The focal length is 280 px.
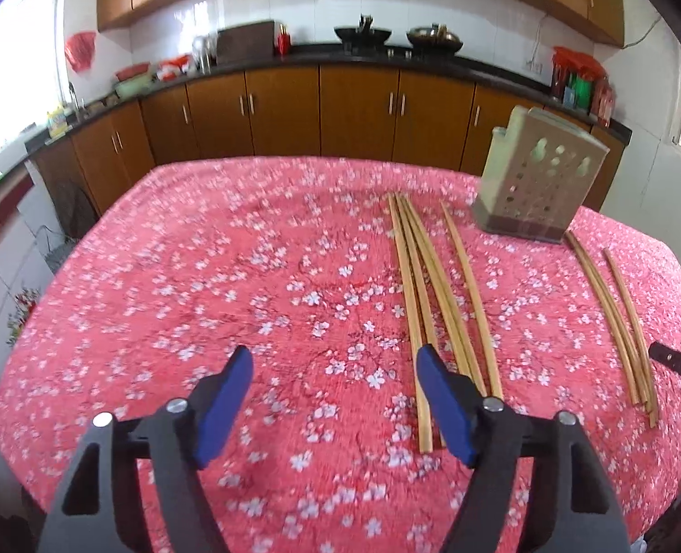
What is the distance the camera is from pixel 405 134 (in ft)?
4.168

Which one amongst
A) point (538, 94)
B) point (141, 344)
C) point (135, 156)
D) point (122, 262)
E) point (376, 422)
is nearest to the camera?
point (376, 422)

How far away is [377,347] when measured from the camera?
0.182 m

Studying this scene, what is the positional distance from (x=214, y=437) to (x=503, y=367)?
0.185 m

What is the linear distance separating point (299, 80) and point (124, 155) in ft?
3.614

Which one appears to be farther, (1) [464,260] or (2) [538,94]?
(2) [538,94]

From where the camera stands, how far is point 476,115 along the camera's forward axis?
3.674ft

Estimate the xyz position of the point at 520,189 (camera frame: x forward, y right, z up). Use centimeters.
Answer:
(23.5, 18.7, 9.1)

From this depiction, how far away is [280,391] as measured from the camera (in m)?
0.157

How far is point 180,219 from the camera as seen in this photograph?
0.919 ft

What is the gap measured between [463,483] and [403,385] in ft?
0.249

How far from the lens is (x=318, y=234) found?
0.261 meters

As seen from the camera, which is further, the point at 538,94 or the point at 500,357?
the point at 538,94

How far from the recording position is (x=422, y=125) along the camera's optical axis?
122.0cm

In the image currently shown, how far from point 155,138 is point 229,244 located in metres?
1.755

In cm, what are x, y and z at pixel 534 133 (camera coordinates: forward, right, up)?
(18.5, 17.8, 13.1)

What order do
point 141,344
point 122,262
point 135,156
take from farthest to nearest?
1. point 135,156
2. point 122,262
3. point 141,344

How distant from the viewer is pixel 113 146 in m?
1.058

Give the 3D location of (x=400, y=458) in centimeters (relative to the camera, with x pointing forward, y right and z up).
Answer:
(13.0, 3.4, -10.2)

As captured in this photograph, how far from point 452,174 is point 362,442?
37.1 centimetres

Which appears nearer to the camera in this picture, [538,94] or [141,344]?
[141,344]

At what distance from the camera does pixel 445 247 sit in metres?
0.255

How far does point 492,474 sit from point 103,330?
274mm
